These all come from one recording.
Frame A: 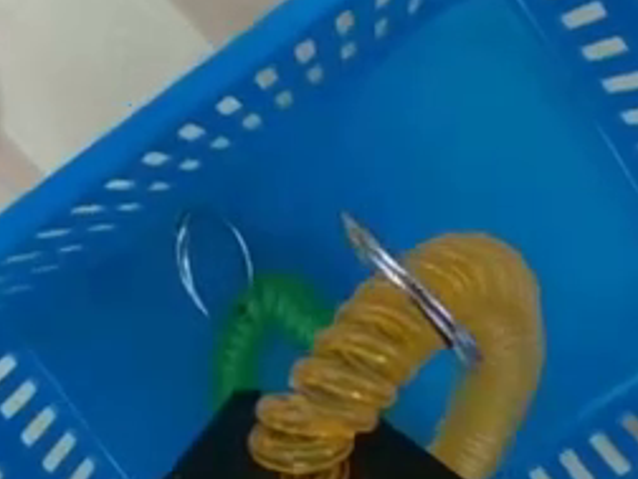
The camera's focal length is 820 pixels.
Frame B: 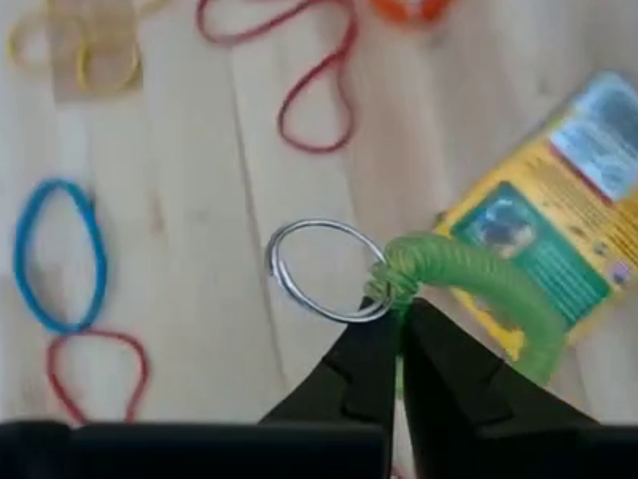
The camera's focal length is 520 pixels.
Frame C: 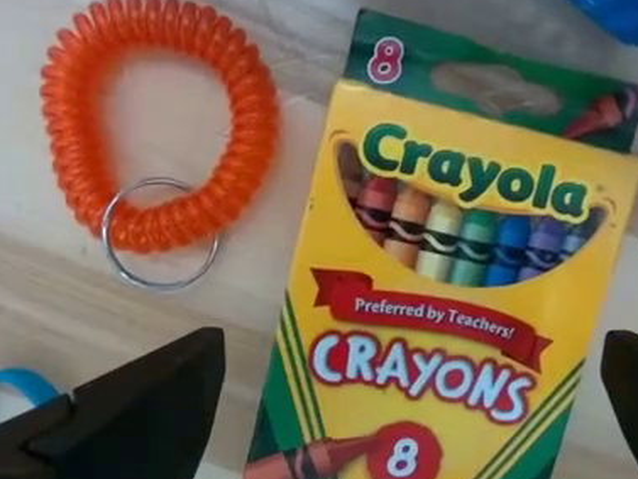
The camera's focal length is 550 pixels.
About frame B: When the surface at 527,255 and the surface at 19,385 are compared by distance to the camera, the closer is the surface at 527,255.
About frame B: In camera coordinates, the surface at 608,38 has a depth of 224 mm.
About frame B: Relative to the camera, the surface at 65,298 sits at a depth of 253 mm.
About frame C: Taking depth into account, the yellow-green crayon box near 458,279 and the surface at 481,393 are 27 mm apart.
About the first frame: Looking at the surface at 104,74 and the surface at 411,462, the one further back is the surface at 104,74.
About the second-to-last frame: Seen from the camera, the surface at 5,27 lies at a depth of 276 mm.
